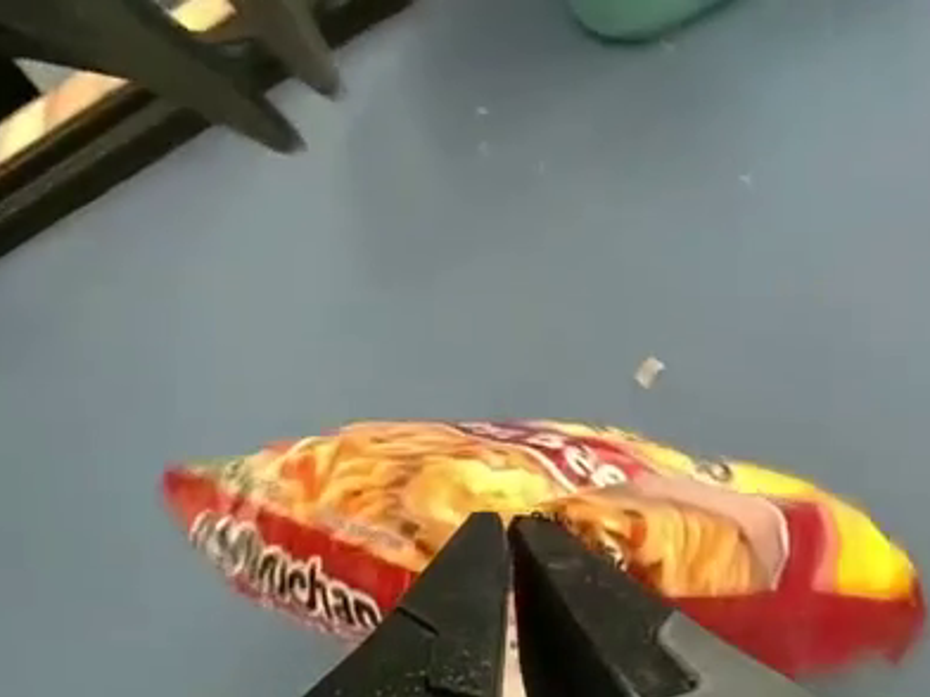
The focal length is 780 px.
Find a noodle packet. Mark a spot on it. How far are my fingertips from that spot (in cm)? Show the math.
Where the fingertips would meet: pixel (524, 556), depth ≈ 10.9 cm
Noodle packet: pixel (319, 518), depth ≈ 14.2 cm
Forward = object depth − fingertip depth = 14.2 − 10.9 = 3.3 cm
Right of the fingertips ≈ -3.4 cm
Down from the fingertips ≈ -0.1 cm
Straight-line distance = √(forward² + right² + down²) = √(3.3² + (-3.4)² + (-0.1)²) = 4.7 cm
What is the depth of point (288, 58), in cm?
14.7
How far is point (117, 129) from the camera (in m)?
0.455
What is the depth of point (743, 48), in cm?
29.4
